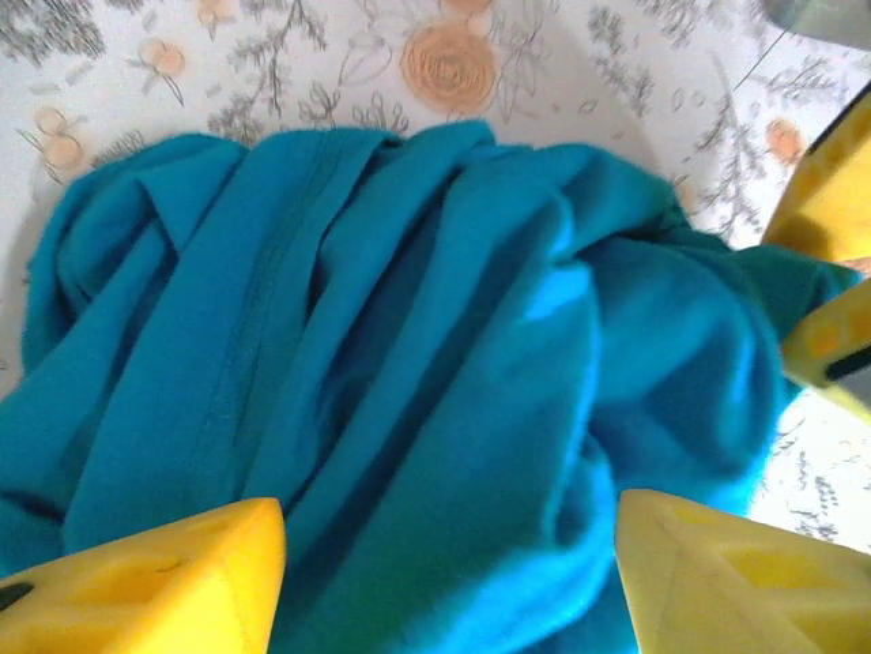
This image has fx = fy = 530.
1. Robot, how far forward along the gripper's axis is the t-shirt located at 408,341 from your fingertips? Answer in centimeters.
3.0
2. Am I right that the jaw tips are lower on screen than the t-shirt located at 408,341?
yes
